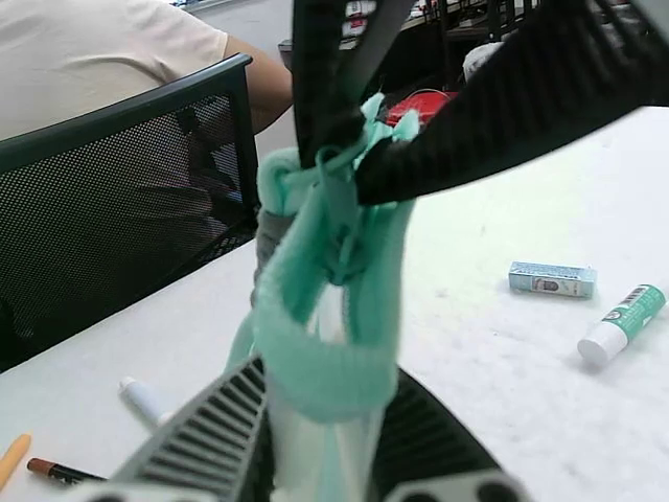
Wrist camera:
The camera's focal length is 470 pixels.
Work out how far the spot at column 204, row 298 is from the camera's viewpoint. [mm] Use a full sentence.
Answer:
From where the picture was taken, the spot at column 204, row 298 is about 442mm away.
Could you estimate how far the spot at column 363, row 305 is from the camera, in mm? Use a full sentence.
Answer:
The distance between the lens and the spot at column 363, row 305 is 95mm.
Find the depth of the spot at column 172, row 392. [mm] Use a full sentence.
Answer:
In camera coordinates, the spot at column 172, row 392 has a depth of 354mm.
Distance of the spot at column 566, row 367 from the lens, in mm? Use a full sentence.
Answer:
From the viewpoint of this photo, the spot at column 566, row 367 is 286mm away.
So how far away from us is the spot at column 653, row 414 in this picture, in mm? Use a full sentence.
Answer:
Relative to the camera, the spot at column 653, row 414 sits at a depth of 250mm.
